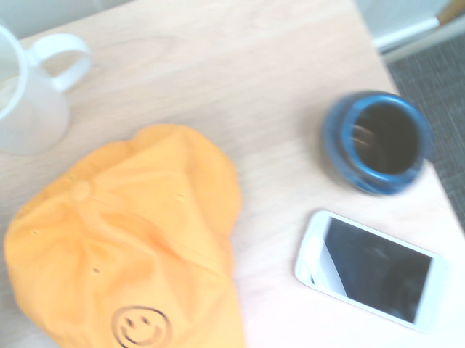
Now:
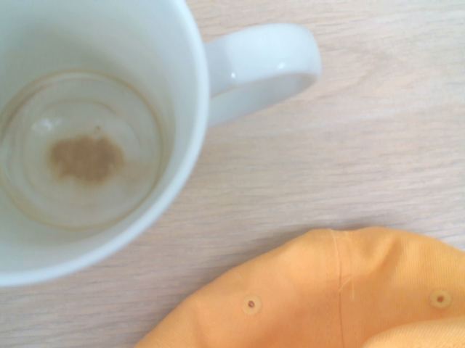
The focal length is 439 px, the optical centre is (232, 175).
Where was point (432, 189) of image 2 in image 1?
[214, 102]
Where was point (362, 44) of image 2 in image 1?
[160, 33]
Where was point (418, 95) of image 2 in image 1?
[197, 54]
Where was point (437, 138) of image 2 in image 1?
[212, 75]
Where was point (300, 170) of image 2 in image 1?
[137, 104]
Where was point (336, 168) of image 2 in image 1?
[157, 100]
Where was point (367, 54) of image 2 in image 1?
[164, 38]
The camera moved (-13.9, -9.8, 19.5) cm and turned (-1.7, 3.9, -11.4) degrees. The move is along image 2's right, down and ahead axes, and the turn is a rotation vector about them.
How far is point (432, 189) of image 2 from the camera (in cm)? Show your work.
Same point in image 1: (214, 102)
Lens distortion: small
Corrected for the turn = (214, 102) rotated by (1.7, -3.9, 11.4) degrees = (200, 83)
Parallax in x = 200 - 432 = -232 px
Pixels from centre = 200 - 232 = -32 px
Depth = (focal length * move right - pixels from centre * move ahead) / parallax = (439 * (-13.9) - (-32) * 19.5) / (-232) = (-6102.1 - (-624)) / (-232) = -5478.1 / (-232) = 23.6 cm
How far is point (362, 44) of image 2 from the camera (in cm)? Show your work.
Same point in image 1: (160, 33)
Lens distortion: small
Corrected for the turn = (160, 33) rotated by (1.7, -3.9, 11.4) degrees = (160, 2)
Parallax in x = 160 - 362 = -202 px
Pixels from centre = 160 - 232 = -72 px
Depth = (focal length * move right - pixels from centre * move ahead) / parallax = (439 * (-13.9) - (-72) * 19.5) / (-202) = (-6102.1 - (-1404)) / (-202) = -4698.1 / (-202) = 23.3 cm
